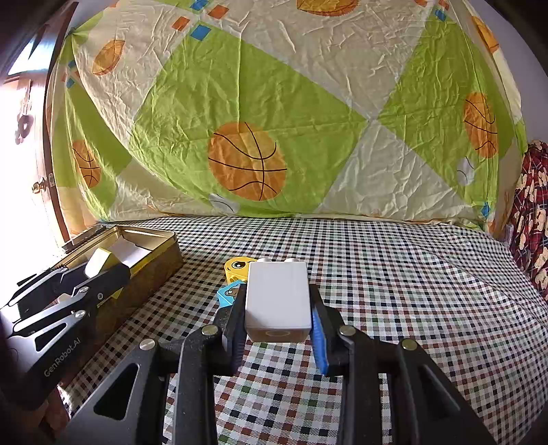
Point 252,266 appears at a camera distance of 11.0 cm.
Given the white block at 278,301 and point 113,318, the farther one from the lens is point 113,318.
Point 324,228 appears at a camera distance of 40.3 cm.
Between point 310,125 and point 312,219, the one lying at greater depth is point 312,219.
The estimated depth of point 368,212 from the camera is 40.2 cm.
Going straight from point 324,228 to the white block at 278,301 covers 32.2 cm.
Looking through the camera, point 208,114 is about 34.0 cm away.
